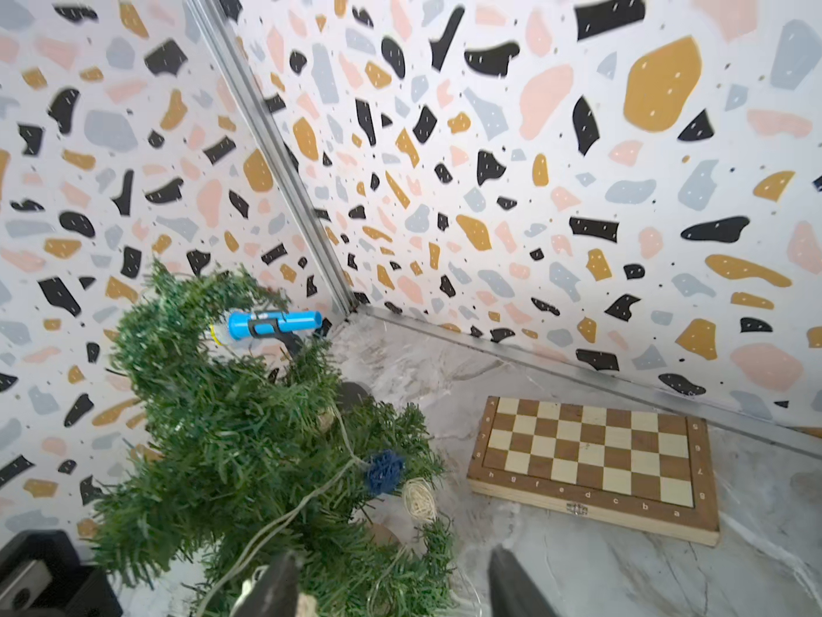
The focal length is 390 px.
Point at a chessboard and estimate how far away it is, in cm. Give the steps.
Pixel: (617, 465)
Opposite edges: (590, 518), (615, 409)
Size in pixels = √((615 - 590)² + (518 - 409)²) = 112 px
Physical size ≈ 12.5 cm
Distance from the camera = focal length × physical size / size in pixels = 390 × 12.5 / 112 = 43.5 cm
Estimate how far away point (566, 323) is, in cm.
55.7
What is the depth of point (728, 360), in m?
0.441
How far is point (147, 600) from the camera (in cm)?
53.2
